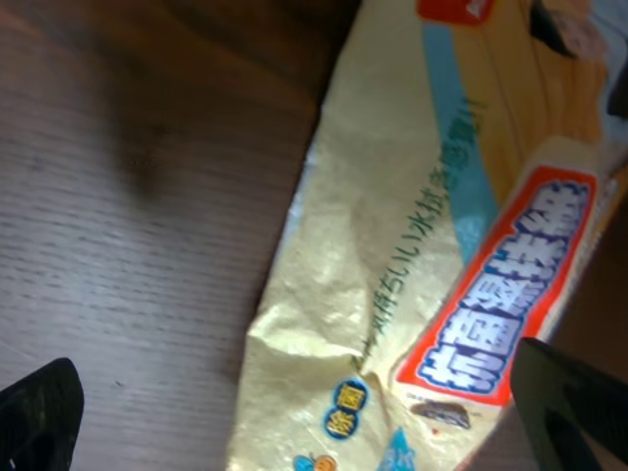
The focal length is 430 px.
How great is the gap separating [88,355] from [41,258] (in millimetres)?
40

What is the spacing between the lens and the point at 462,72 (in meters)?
0.103

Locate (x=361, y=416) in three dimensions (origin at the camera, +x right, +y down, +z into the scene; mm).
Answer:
(15, 59, 141)

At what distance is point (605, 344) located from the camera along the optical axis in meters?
0.218

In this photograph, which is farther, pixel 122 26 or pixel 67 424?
pixel 122 26

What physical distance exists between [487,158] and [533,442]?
65mm

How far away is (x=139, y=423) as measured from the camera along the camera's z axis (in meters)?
0.163

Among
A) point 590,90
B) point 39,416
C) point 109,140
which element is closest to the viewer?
point 39,416

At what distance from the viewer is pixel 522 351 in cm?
9.5

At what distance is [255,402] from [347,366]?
32 millimetres

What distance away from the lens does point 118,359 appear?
0.151m

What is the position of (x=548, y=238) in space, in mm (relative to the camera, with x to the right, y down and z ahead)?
(63, 1, 118)

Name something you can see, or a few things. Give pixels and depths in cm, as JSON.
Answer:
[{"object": "pale yellow snack bag", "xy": [445, 236], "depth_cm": 11.6}]

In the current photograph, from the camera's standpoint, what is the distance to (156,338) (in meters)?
0.153

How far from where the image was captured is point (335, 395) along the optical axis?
0.137 metres

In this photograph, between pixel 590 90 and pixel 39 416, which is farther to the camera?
pixel 590 90

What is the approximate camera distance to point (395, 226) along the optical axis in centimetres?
11.9

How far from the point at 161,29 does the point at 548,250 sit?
0.127 m
